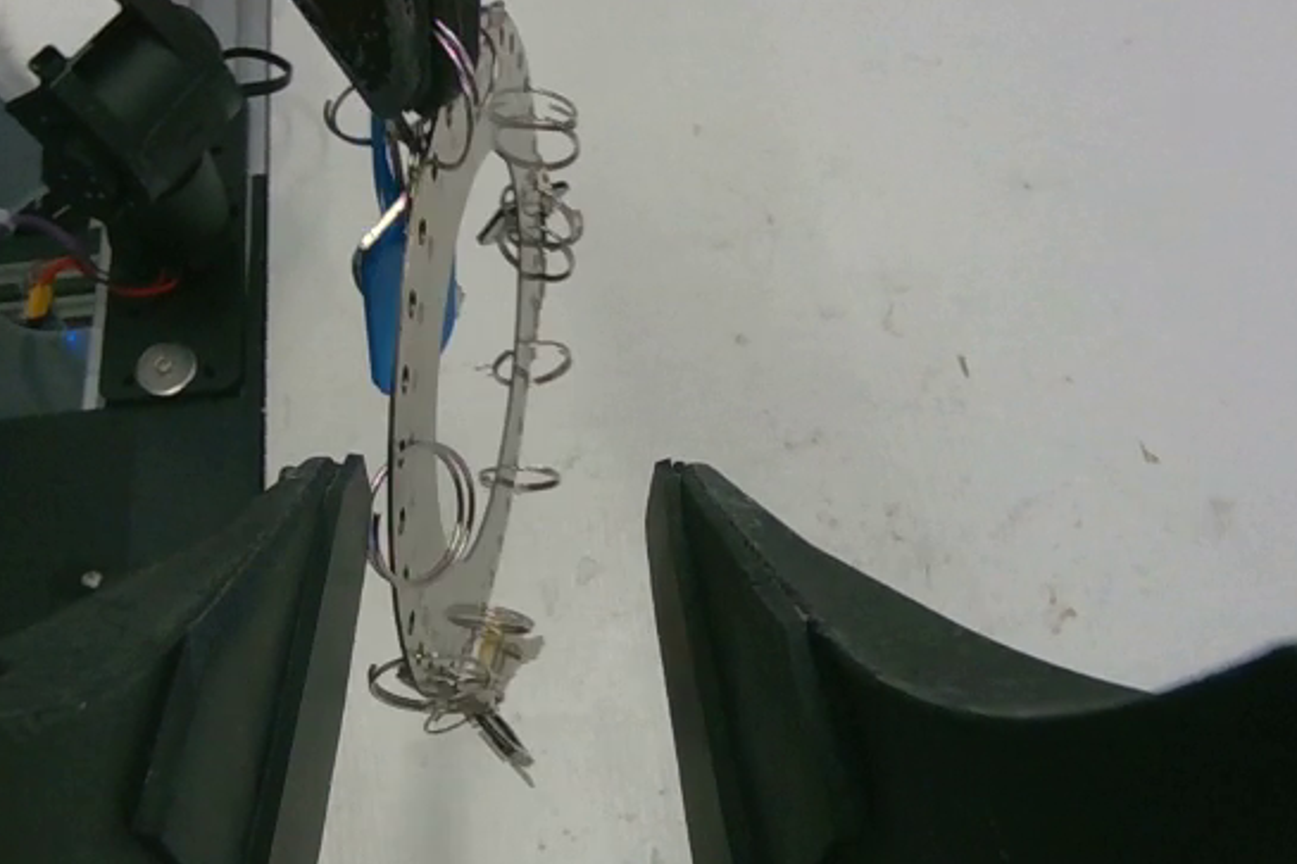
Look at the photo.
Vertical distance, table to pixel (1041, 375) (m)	0.000
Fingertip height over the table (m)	0.317
